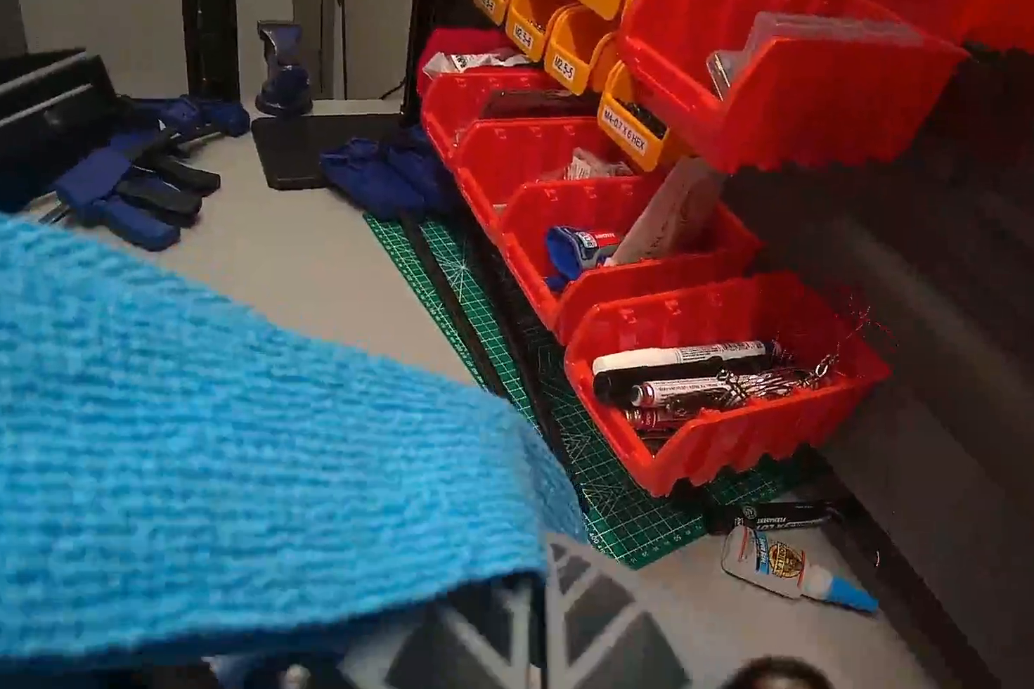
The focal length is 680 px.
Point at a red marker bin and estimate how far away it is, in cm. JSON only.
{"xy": [749, 308], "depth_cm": 44.2}
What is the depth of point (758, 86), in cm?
30.0
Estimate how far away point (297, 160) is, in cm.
72.8
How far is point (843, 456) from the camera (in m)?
0.432
